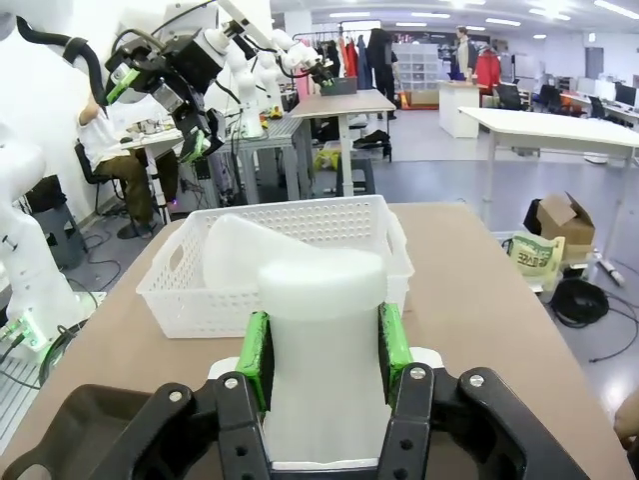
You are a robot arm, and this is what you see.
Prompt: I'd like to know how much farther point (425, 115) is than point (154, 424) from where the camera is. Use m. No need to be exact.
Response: 6.2

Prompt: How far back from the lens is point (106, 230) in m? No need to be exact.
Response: 3.0

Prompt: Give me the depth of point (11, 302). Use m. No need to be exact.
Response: 0.5

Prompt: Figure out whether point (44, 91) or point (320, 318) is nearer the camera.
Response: point (320, 318)

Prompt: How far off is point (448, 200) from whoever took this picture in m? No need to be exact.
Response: 2.9

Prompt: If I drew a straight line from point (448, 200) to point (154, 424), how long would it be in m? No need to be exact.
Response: 3.0

